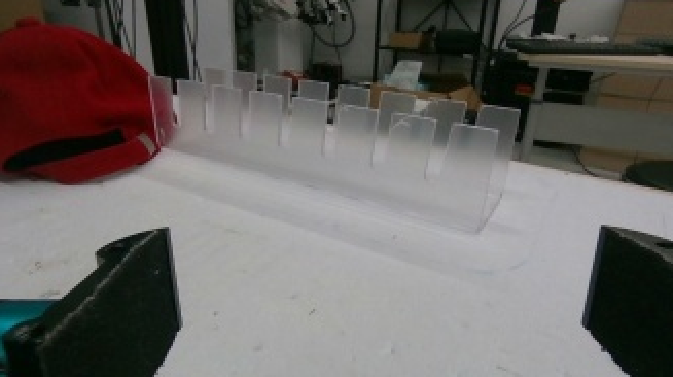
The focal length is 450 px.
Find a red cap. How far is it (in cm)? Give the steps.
Position in the image: (46, 118)
Edges: (40, 176), (68, 26)
Span in the image = sqrt((68 - 40)**2 + (176 - 26)**2) = 153 px
Real span ~ 11.7 cm
Distance = focal length * real span / span in the image = 450 * 11.7 / 153 = 34.4 cm
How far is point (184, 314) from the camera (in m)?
0.20
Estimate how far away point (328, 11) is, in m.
2.98
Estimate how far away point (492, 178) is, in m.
0.29
